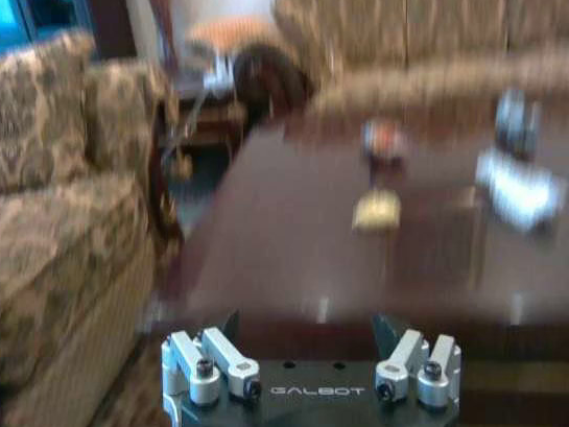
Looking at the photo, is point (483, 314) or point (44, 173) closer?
point (483, 314)

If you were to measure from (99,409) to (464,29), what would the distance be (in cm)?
206.0

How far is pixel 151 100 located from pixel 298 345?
963 mm

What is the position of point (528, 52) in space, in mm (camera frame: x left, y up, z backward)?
(-1288, 636, -1746)

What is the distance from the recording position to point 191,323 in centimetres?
43.4

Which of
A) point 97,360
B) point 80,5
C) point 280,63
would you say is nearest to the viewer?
point 97,360

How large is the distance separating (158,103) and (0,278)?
2.019 feet

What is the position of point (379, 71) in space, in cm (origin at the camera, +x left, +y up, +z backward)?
(-51.6, 58.0, -182.2)

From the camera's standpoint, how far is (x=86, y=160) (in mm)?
1108

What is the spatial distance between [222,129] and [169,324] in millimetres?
1355

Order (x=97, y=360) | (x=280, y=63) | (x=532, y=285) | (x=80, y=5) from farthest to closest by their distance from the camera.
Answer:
(x=80, y=5) > (x=280, y=63) > (x=97, y=360) > (x=532, y=285)

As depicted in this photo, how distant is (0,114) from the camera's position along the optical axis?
1056mm

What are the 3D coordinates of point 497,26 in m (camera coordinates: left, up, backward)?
(-1.134, 0.747, -1.766)

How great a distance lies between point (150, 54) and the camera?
245.9 cm

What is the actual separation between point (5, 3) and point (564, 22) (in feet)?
10.621

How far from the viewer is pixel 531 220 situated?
416 millimetres

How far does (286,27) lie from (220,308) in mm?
1420

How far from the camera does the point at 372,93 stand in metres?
1.464

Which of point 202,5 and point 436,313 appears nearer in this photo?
point 436,313

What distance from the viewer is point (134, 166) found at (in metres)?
1.120

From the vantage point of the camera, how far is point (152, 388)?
3.246 feet

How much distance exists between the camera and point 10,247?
0.796 meters

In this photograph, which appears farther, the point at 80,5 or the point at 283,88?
the point at 80,5
